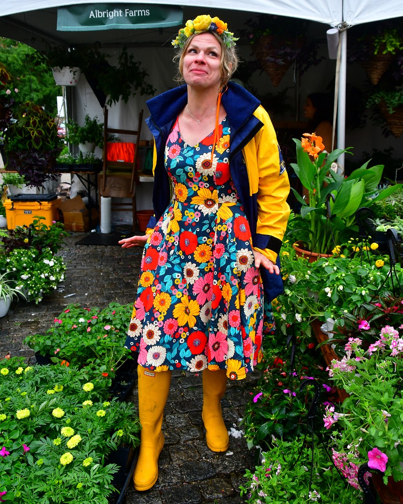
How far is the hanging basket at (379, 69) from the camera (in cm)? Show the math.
Edges: (391, 53), (371, 83)
True size ≈ 31.8 cm
Size in the image = √((391 − 371)² + (83 − 53)²) = 36 px
Focal length ≈ 440 px
Distance from the camera = focal length × true size / size in the image = 440 × 31.8 / 36 = 388.7 cm
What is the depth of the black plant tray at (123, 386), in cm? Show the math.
Edges: (136, 372), (121, 401)
True size ≈ 19.4 cm
Size in the image = √((136 − 121)² + (401 − 372)²) = 33 px
Distance from the camera = focal length × true size / size in the image = 440 × 19.4 / 33 = 258.7 cm
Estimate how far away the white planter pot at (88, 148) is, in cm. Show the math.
Edges: (79, 151), (95, 144)
True size ≈ 26.8 cm
Size in the image = √((95 − 79)² + (151 − 144)²) = 17 px
Distance from the camera = focal length × true size / size in the image = 440 × 26.8 / 17 = 693.6 cm
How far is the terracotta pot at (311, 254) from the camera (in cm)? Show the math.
Edges: (293, 243), (327, 257)
True size ≈ 22.2 cm
Size in the image = √((327 − 293)² + (257 − 243)²) = 37 px
Distance from the camera = focal length × true size / size in the image = 440 × 22.2 / 37 = 264.0 cm
